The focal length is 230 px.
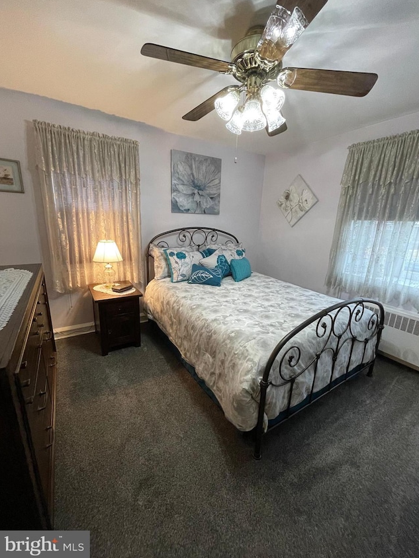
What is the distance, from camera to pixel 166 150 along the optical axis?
9.72ft

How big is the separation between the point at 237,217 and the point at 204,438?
3.11 metres

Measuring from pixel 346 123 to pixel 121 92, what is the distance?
234 centimetres

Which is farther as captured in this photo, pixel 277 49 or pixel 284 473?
pixel 284 473

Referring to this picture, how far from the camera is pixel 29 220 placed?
2374 mm

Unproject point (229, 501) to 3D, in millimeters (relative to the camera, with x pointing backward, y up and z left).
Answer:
(-1225, -1202, -109)

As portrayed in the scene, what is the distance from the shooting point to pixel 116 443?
151 centimetres

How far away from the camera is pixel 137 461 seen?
141 centimetres

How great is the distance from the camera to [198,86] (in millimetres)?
1899

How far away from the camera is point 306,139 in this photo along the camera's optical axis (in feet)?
9.69

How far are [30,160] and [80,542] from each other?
2.95 meters

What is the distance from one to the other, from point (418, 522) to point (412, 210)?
2.38m

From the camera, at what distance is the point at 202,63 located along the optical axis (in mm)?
1260

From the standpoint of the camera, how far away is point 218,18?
1.25m

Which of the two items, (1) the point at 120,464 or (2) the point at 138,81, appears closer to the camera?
(1) the point at 120,464

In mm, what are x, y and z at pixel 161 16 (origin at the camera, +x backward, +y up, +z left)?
(-1267, 1469, 269)

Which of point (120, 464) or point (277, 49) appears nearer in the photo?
point (277, 49)

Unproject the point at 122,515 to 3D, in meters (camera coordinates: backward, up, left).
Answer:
(-1.15, -1.20, 0.44)

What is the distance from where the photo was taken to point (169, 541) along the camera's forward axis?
1.07 metres

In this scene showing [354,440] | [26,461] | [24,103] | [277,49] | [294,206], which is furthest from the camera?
[294,206]

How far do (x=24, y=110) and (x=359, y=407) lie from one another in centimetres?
405

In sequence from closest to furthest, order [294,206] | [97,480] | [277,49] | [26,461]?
1. [26,461]
2. [277,49]
3. [97,480]
4. [294,206]

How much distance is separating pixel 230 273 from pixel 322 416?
5.97ft
